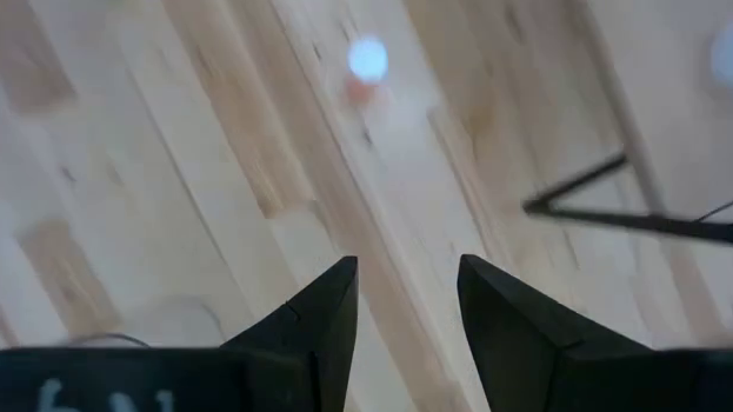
pixel (728, 157) depth (from camera): 7.1 inches
d(pixel (566, 304), pixel (135, 164)): 15.0 inches
pixel (353, 91) distance from lens: 12.2 inches
lens-to-pixel (566, 304) distance: 13.3 inches
pixel (135, 164) depth value: 11.8 inches
camera depth of pixel (39, 160): 11.6 inches
sensor-to-pixel (188, 227) distance: 12.0 inches
estimated 3D distance, pixel (188, 227) to pixel (728, 157): 13.5 inches
